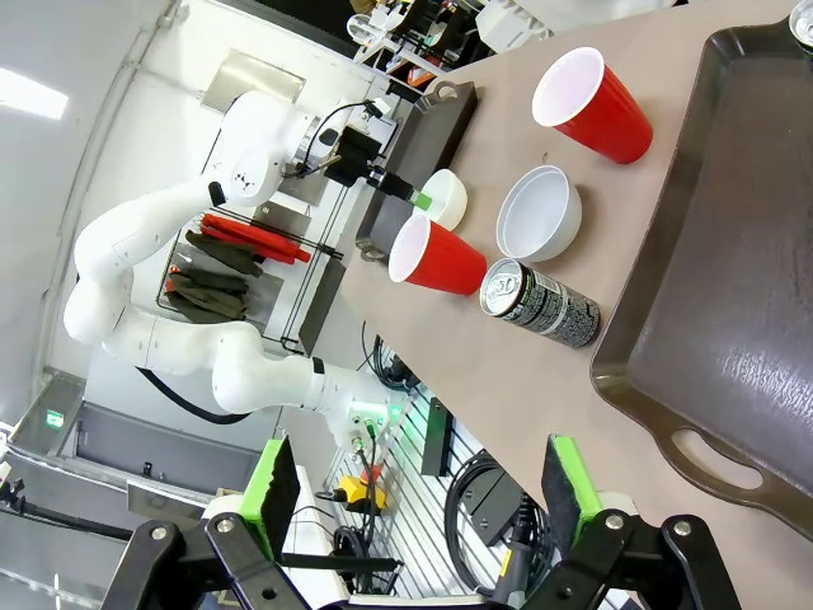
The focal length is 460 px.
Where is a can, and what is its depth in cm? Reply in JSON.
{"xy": [529, 299], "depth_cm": 37.0}
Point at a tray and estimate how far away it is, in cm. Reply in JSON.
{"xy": [704, 352], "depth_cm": 31.0}
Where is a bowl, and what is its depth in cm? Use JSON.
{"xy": [540, 212], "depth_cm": 52.9}
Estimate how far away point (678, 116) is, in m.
0.39
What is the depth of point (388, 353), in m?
1.07
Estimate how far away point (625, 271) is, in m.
0.41
